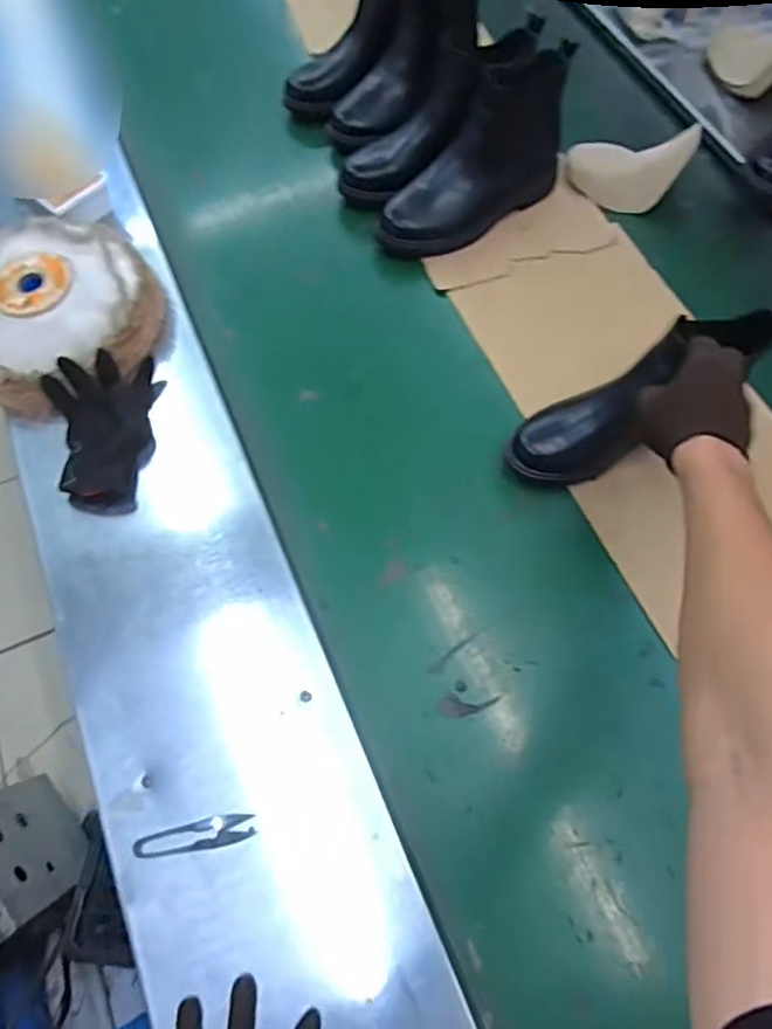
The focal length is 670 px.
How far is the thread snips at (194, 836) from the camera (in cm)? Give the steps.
Edges: (132, 845), (256, 827)
Actual size ≈ 10.8 cm
Size in pixels = √((256 - 132)² + (845 - 827)²) = 125 px
Depth = focal length × actual size / size in pixels = 670 × 10.8 / 125 = 57.9 cm
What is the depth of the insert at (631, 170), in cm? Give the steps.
Edges: (562, 166), (700, 142)
Actual size ≈ 17.9 cm
Size in pixels = √((700 - 562)² + (166 - 142)²) = 140 px
Depth = focal length × actual size / size in pixels = 670 × 17.9 / 140 = 85.7 cm
